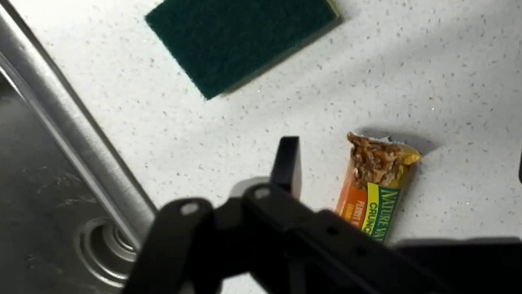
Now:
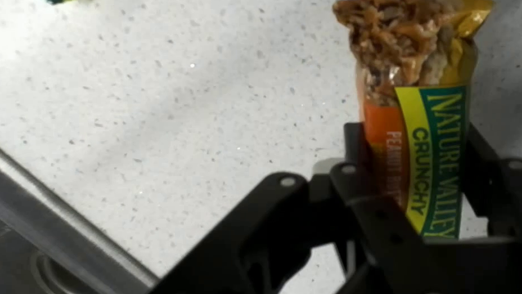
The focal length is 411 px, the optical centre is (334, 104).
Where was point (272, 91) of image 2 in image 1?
[323, 175]
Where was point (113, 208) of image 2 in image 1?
hidden
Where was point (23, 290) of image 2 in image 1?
[62, 252]
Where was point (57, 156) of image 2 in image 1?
[165, 180]
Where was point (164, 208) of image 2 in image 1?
hidden
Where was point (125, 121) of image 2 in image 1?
[219, 170]
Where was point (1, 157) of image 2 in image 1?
[126, 172]
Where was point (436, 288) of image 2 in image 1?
on the gripper
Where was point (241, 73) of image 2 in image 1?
[306, 160]
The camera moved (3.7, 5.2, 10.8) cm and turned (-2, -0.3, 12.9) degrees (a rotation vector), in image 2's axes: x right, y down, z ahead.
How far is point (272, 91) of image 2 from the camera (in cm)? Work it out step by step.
In image 1: (323, 175)
Lens distortion: small
With the camera's turn undone = (323, 175) rotated by (2, 0.3, -12.9) degrees = (340, 161)
Disparity in y = 161 - 91 = 70 px
Pixels from centre = 161 - 104 = 57 px
Depth = (focal length * move down - pixels from centre * move ahead) / disparity = (411 * 5.2 - 57 * 10.8) / 70 = (2137.2 - 615.6) / 70 = 1521.6 / 70 = 21.7 cm
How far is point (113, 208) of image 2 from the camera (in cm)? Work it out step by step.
In image 1: hidden, so can't triangulate
Depth by eye ~ 25.1 cm
